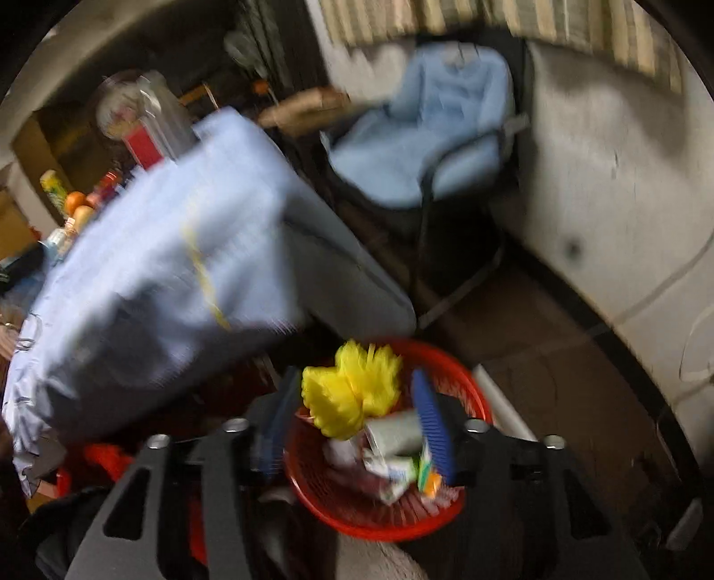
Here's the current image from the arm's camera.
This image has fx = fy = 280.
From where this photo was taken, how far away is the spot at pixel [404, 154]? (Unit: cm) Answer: 76.2 cm
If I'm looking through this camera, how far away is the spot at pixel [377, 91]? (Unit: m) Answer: 1.106 m
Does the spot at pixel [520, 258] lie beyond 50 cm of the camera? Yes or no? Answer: yes
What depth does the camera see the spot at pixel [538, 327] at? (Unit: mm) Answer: 826 mm
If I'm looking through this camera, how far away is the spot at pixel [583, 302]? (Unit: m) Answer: 0.712 m
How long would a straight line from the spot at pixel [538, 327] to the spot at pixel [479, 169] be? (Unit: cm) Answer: 59.9 cm
